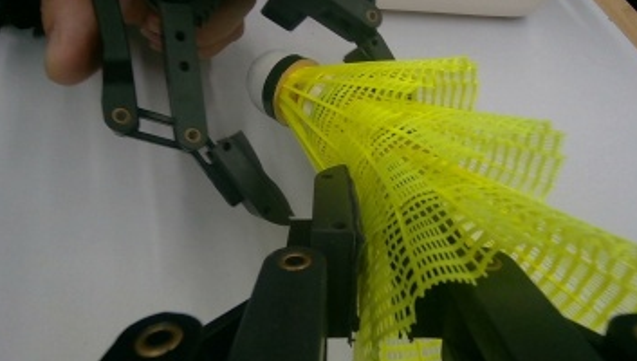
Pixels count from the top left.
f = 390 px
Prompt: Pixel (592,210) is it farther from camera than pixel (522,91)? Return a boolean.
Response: False

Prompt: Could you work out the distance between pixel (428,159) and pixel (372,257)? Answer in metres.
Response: 0.026 m.

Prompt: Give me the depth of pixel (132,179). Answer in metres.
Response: 0.192 m.

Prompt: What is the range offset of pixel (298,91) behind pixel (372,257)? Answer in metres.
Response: 0.043 m.

